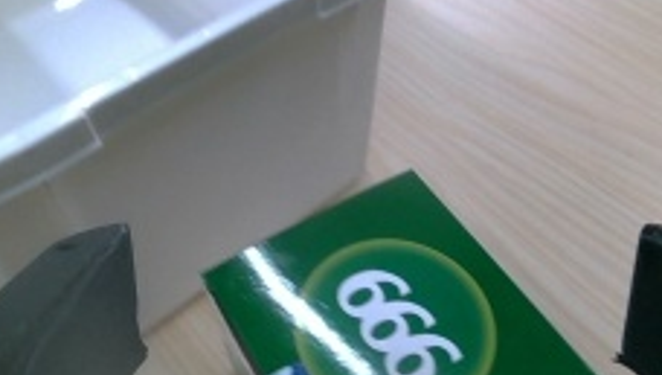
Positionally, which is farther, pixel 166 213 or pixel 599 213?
pixel 599 213

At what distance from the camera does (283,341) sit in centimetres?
16.9

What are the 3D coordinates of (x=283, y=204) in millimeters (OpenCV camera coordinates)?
(-20, 7, 258)

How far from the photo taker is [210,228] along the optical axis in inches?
9.08

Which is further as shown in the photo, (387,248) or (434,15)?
(434,15)

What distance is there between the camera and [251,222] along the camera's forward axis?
25.0 centimetres

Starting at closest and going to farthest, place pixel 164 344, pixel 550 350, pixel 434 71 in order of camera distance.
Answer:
pixel 550 350
pixel 164 344
pixel 434 71

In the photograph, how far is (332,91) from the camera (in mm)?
226

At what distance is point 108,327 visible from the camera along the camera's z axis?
8.7 cm

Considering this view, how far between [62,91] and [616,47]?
306 mm

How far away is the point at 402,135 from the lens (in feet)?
1.059

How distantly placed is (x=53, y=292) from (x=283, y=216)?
0.619ft

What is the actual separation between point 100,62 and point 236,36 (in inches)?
8.27

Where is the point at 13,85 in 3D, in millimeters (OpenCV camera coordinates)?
(-171, -54, 339)

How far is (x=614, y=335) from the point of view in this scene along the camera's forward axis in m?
0.256

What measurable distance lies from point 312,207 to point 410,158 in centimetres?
6.3

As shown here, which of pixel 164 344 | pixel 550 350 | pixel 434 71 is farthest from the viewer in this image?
pixel 434 71

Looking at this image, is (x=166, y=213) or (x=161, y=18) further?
(x=161, y=18)

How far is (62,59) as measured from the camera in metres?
0.350

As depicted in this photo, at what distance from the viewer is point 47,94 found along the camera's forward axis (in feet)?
1.109

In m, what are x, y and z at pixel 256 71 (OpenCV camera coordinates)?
(-0.022, -0.035, 0.191)

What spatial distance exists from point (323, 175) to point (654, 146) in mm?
172

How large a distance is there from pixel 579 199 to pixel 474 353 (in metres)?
0.157
